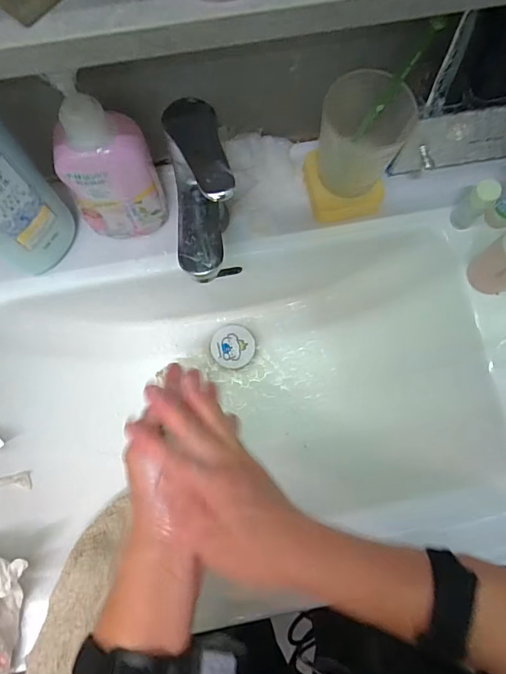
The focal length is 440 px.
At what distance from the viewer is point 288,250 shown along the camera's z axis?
632 mm

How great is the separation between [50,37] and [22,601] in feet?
1.544

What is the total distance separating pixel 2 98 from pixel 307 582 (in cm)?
59.9

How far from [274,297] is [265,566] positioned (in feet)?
1.347

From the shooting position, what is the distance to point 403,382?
1.863 feet

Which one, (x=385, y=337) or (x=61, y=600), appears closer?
(x=61, y=600)

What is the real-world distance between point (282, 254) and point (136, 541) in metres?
0.432

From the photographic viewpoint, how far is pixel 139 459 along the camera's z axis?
33.0 centimetres

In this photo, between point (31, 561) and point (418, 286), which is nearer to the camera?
point (31, 561)

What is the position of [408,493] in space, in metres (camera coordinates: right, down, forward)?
(0.192, 0.193, 0.543)

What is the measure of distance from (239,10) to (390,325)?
43.6cm

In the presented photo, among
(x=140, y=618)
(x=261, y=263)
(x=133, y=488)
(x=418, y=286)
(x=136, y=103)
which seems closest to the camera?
(x=140, y=618)

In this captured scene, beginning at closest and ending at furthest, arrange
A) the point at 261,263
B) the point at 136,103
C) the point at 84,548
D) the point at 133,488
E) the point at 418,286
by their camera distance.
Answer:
1. the point at 133,488
2. the point at 136,103
3. the point at 84,548
4. the point at 418,286
5. the point at 261,263

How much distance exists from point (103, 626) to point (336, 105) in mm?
470

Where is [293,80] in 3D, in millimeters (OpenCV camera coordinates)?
(43, -269, 463)

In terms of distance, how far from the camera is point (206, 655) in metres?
0.283

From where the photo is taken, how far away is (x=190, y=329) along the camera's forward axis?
65.1 centimetres

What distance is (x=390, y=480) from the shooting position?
55.8cm

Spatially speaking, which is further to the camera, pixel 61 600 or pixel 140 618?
pixel 61 600

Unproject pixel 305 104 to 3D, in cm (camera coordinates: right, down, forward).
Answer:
(5.7, -25.1, 47.7)

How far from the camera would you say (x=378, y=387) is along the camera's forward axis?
0.587m

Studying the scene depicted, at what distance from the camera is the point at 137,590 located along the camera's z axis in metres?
0.302

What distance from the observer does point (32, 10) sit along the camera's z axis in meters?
0.209
